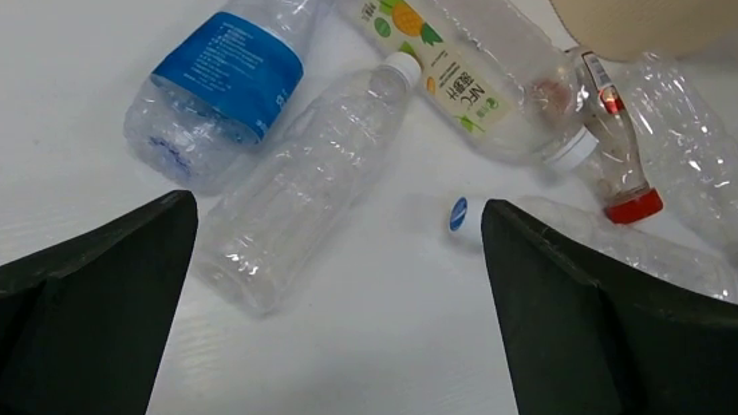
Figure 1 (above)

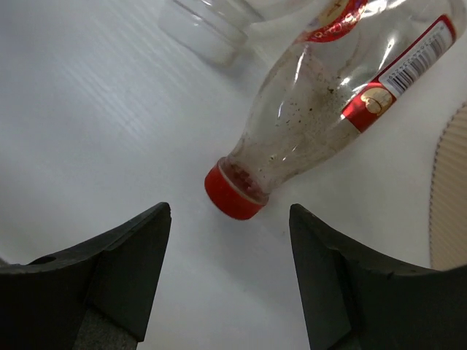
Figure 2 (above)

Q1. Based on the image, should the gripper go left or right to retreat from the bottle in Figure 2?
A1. Left

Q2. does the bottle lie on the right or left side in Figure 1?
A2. Left

